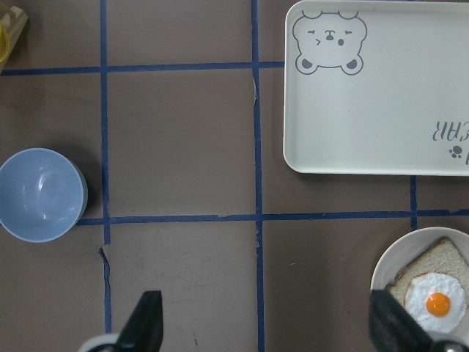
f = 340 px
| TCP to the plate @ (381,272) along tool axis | 34 cm |
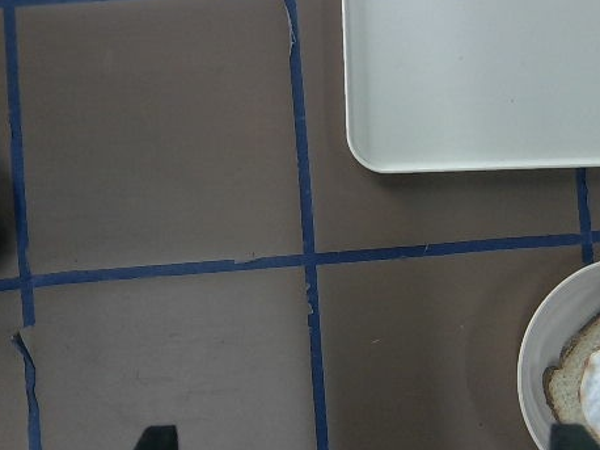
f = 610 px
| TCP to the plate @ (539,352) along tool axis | 35 cm |
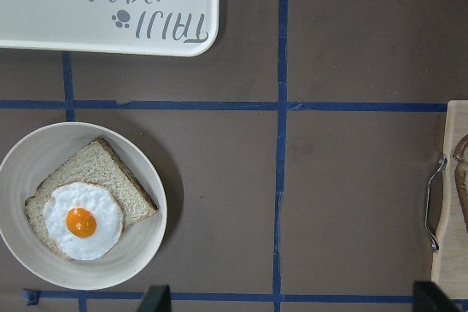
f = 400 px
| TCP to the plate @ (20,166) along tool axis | 29 cm |
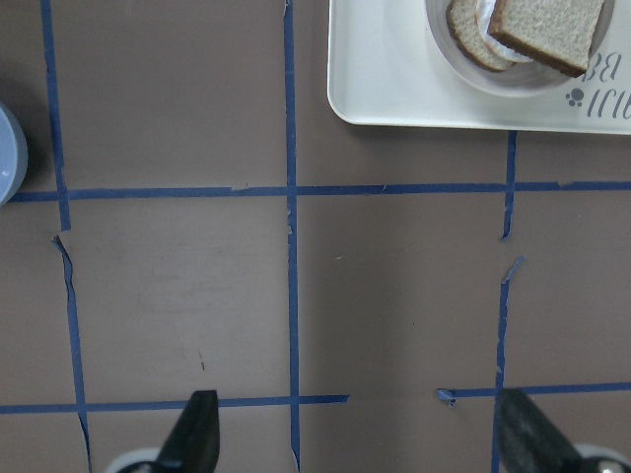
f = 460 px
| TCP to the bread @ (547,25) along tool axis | 30 cm |
